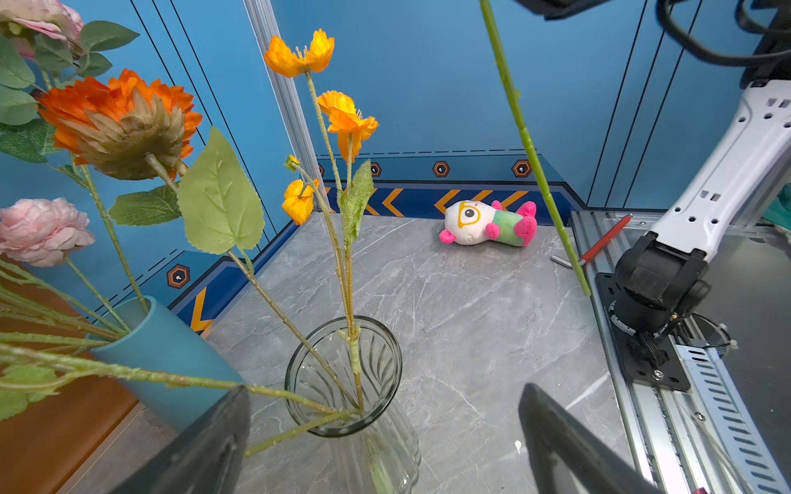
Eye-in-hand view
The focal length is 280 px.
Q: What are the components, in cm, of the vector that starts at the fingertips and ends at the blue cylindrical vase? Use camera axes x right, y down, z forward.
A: (-25.9, 6.3, 23.1)
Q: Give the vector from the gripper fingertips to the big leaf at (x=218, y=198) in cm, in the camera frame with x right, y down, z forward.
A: (-13.6, -8.4, 13.4)
